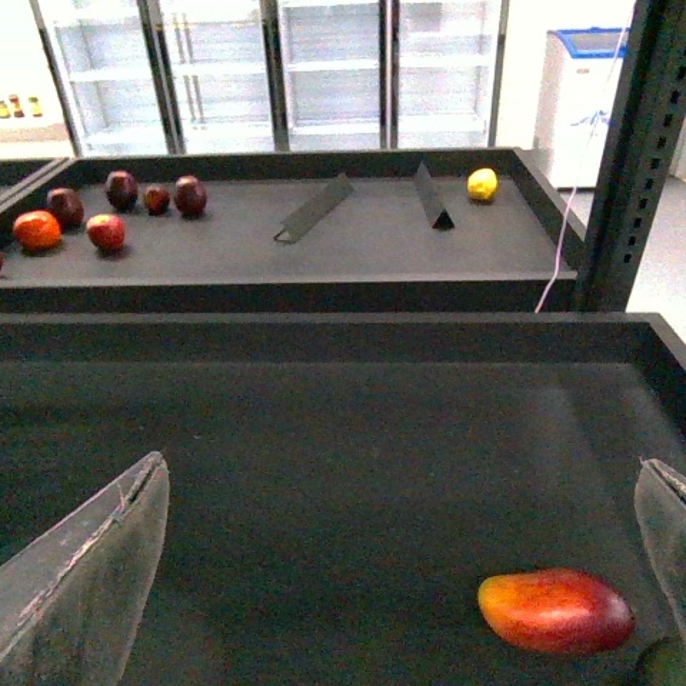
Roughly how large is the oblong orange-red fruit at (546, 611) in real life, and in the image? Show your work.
Real span ≈ 12.1 cm
Edges: (480, 611), (632, 611)
Apparent span = 632 - 480 = 152 px
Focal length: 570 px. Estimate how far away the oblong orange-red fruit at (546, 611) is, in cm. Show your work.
Depth = focal length * real span / apparent span = 570 * 12.1 / 152 = 45.4 cm
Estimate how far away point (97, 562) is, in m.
0.07
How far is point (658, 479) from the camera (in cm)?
9.4
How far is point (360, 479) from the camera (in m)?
0.65
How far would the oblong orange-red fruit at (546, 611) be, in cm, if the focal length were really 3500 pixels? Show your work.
Depth = focal length * real span / apparent span = 3500 * 12.1 / 152 = 278.6 cm
